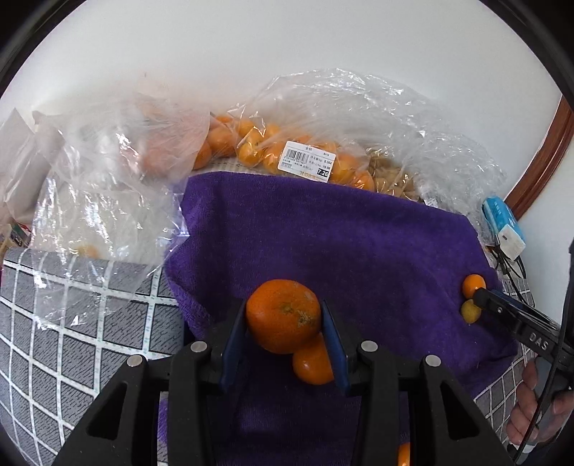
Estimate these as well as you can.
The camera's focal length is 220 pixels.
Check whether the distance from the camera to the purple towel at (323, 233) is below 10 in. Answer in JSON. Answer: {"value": true}
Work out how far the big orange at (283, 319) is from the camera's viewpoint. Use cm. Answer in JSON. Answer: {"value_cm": 9.8}
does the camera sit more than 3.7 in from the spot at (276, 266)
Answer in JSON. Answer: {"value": true}
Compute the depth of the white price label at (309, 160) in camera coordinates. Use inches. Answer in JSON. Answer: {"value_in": 8.8}
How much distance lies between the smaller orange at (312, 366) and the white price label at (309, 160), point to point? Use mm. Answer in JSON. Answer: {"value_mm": 199}
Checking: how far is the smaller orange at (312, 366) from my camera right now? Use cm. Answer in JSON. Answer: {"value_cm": 10.5}
